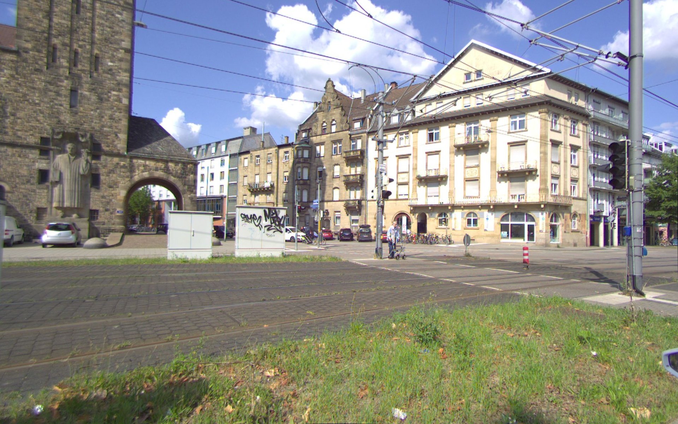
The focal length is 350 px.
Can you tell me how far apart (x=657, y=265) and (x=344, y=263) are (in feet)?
44.6

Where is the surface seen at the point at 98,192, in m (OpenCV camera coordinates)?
(-18.98, -1.69, 27.17)

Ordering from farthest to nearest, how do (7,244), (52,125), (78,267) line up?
(52,125), (7,244), (78,267)

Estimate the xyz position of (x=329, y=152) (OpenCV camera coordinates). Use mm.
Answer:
(-1935, -9633, 55778)

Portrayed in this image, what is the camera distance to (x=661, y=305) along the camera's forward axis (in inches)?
261

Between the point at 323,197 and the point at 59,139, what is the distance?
35397 mm

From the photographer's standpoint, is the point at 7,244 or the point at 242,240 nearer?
the point at 242,240

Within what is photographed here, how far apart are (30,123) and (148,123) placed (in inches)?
319

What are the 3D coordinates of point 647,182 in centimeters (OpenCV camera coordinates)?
(4650, -469, 5277)

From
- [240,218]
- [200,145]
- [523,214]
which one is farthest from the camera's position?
[200,145]

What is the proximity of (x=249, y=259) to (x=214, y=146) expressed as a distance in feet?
224

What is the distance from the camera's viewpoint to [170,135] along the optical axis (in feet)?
103

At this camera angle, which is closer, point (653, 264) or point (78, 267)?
point (78, 267)

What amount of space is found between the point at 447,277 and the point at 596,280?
421 centimetres

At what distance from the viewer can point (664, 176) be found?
52515 mm

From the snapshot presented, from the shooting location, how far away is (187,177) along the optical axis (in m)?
30.3

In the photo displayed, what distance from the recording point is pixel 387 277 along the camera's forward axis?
960cm

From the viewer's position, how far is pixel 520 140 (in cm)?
3974

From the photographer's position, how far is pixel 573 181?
41808 mm

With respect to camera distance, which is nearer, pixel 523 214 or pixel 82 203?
pixel 82 203

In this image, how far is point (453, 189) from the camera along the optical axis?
4406 cm

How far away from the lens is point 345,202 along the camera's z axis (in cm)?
5269

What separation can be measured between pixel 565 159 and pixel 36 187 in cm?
5101
